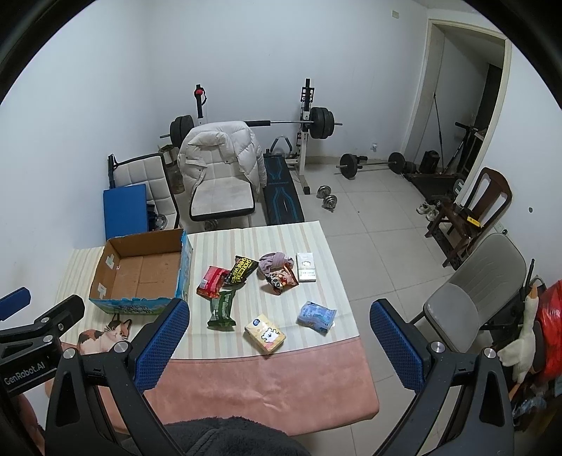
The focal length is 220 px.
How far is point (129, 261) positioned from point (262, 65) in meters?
2.033

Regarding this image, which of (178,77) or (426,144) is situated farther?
(426,144)

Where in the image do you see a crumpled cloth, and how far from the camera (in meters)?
[274,261], 0.751 meters

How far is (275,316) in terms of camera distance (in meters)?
0.663

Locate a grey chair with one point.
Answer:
[467,298]

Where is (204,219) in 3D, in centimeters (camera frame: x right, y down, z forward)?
(-49.4, -13.1, 137.6)

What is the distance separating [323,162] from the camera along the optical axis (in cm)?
263.3

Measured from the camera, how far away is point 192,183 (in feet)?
5.002

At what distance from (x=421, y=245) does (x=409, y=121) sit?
1793 millimetres

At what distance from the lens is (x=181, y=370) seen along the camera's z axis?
1.703ft

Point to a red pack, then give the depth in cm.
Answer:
(211, 282), 70.4 cm

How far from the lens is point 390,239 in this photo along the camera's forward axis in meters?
1.871

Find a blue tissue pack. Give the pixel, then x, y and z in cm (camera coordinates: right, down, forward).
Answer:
(316,316), at (11.6, 24.0, 64.1)

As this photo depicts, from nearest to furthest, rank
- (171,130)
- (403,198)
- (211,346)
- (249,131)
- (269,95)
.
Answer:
(211,346) < (249,131) < (171,130) < (269,95) < (403,198)

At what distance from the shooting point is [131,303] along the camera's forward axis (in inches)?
20.83

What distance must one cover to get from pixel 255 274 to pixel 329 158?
2312mm

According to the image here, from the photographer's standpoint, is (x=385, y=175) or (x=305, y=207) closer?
(x=305, y=207)

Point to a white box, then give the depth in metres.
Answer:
(305, 268), 0.778 metres

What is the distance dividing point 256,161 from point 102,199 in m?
1.085

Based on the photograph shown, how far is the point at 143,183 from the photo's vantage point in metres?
1.106

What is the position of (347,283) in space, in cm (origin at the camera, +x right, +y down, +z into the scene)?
(50.8, 33.8, 155.8)

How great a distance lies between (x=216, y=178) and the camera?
1.582m

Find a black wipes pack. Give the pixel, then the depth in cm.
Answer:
(240, 269), 73.5 cm
